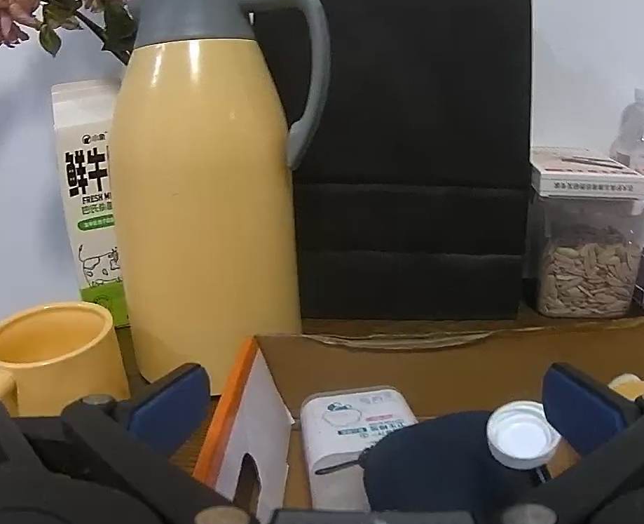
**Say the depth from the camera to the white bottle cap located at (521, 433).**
7.4 inches

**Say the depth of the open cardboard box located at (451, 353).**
12.2 inches

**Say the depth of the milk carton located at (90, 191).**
17.0 inches

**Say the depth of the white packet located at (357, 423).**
10.4 inches

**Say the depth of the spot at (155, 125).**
12.6 inches

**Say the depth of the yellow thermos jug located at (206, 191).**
13.1 inches

